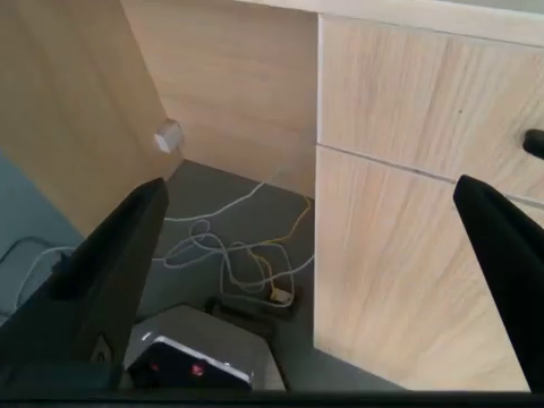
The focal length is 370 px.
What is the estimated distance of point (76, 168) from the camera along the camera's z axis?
1.050 metres

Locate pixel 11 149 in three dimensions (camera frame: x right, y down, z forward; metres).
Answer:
(-0.597, -0.127, 0.876)

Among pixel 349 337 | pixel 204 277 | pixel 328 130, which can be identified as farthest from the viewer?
pixel 204 277

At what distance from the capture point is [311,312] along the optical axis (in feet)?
3.576

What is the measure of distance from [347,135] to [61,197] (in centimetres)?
95.1

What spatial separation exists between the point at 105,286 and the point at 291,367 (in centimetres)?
104.3

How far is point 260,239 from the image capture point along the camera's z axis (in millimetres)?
1231

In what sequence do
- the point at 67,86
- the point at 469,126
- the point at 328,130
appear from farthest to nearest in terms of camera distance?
1. the point at 67,86
2. the point at 328,130
3. the point at 469,126

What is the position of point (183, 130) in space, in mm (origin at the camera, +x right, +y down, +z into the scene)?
(-316, -262, 1346)

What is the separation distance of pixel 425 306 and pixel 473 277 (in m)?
0.122

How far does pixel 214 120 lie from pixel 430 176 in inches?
38.30

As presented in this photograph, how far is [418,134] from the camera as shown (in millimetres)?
301

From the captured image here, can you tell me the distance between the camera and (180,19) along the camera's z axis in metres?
0.952

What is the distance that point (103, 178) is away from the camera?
45.23 inches

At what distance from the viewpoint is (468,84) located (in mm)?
251

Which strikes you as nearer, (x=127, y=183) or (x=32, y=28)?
(x=32, y=28)

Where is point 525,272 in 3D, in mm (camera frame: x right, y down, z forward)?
(62, 17, 87)

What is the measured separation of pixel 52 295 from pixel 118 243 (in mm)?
20

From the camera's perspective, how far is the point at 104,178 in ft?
3.785

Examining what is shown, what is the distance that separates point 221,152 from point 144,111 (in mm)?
286

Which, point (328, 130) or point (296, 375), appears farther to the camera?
point (296, 375)

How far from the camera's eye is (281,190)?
1315 millimetres

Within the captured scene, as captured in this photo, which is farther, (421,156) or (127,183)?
(127,183)
